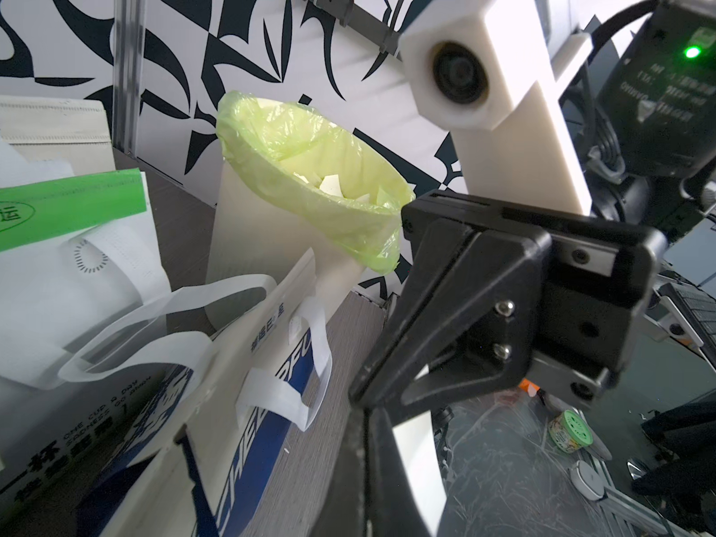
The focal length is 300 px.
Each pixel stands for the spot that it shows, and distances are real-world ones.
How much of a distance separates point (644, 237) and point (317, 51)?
2.028ft

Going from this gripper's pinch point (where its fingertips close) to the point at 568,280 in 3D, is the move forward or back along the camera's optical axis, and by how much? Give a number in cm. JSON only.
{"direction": "forward", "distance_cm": 1.8}

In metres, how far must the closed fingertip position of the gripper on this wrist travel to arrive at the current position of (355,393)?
0.010

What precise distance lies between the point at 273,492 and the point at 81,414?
222 mm

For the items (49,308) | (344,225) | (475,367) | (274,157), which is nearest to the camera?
(475,367)

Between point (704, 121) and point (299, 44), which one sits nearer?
point (704, 121)

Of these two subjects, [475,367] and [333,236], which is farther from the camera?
[333,236]

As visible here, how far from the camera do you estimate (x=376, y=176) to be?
1.692ft

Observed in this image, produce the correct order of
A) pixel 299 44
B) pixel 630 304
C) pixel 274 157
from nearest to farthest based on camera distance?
pixel 630 304
pixel 274 157
pixel 299 44

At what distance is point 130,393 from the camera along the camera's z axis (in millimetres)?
328

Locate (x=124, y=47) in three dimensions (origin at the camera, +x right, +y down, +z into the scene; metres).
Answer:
(-0.471, -0.418, 0.600)

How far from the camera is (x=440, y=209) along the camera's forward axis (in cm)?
13.3

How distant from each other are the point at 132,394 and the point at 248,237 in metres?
0.199

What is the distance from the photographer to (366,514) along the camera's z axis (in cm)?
6.4

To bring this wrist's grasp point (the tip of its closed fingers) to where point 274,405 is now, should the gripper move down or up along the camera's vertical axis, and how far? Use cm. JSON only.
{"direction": "down", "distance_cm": 5.1}

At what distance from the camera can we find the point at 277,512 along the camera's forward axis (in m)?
0.366

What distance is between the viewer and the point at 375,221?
0.344m

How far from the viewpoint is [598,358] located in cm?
11.3

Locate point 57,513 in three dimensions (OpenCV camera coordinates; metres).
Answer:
(-0.274, 0.208, 0.286)

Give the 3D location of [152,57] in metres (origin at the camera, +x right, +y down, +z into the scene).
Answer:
(-0.429, -0.413, 0.621)

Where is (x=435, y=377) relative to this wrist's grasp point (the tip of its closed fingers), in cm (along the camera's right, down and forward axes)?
(2.8, -0.8, 2.1)

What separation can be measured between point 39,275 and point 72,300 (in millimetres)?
26

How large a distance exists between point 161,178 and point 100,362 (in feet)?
1.800

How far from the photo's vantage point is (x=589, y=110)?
0.136 meters

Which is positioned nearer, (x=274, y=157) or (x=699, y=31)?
(x=699, y=31)

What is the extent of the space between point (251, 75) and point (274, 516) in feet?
2.261

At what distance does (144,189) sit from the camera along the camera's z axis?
254 millimetres
